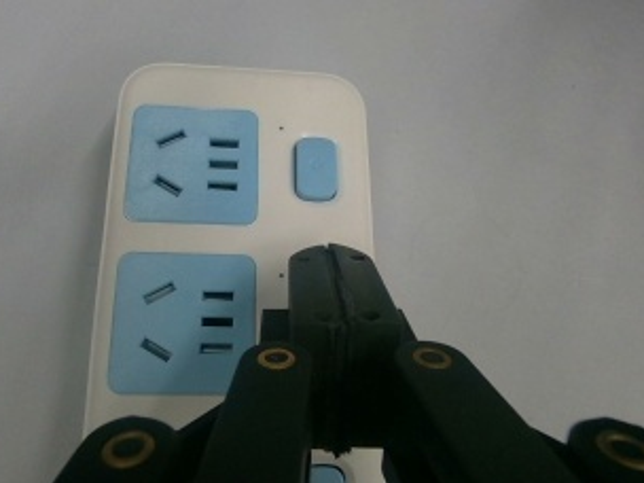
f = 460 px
Side to side, the width of the blue switch located at (x=316, y=149) is about 12 mm.
Along the camera's viewing axis, the power strip located at (x=238, y=174) is 126 mm out.
The blue switch located at (x=316, y=149) is at a depth of 130 mm.
